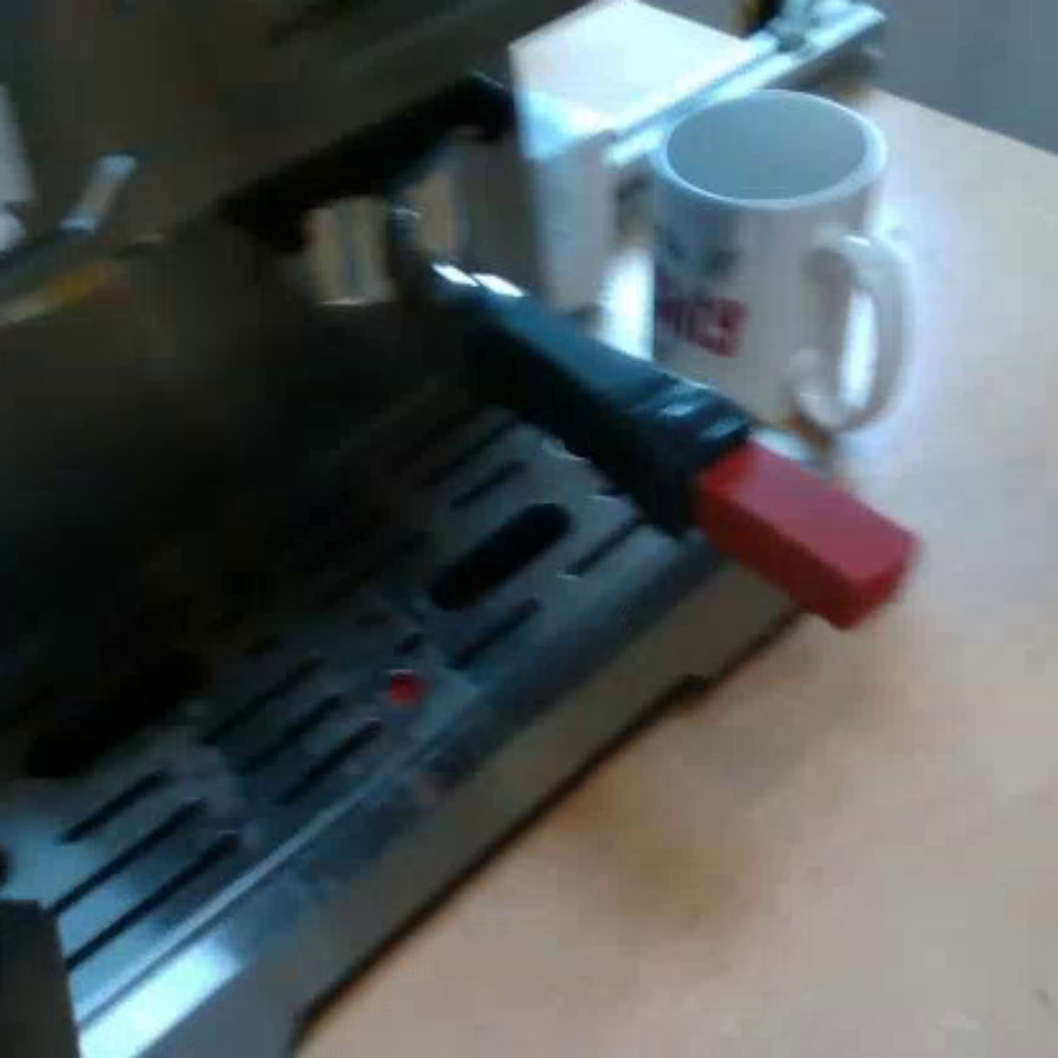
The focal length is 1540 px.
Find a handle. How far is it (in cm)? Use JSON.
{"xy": [877, 269], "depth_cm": 52.1}
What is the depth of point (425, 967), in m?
0.428
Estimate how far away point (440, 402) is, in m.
0.513
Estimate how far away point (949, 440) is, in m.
0.581
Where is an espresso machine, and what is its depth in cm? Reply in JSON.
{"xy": [182, 601], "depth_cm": 45.2}
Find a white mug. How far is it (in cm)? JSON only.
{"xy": [762, 177], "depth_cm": 59.0}
